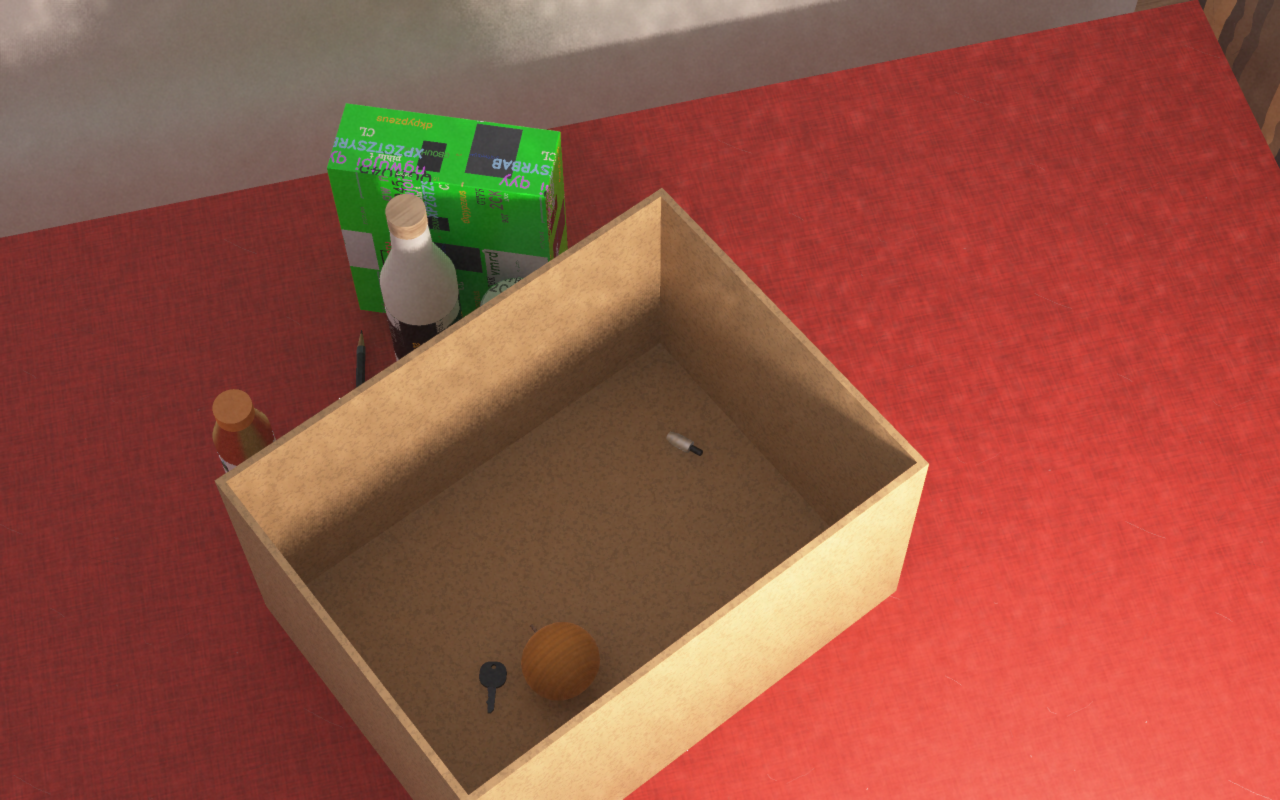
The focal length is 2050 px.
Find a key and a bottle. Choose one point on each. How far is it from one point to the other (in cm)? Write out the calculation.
Key: pixel (492, 680), depth ≈ 158.6 cm
Bottle: pixel (416, 279), depth ≈ 157.6 cm
Difference in the image plane ≈ 31.5 cm
Depth difference = 158.6 - 157.6 = 1.0 cm
Distance = √(difference in the image plane² + depth difference²) = √(31.5² + 1.0²) = 31.5 cm
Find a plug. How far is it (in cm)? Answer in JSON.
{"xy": [683, 443], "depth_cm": 167.8}
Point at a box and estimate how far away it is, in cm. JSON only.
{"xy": [460, 188], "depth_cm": 157.0}
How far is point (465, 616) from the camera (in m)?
1.62
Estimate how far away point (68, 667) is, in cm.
160.0
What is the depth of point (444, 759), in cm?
155.9
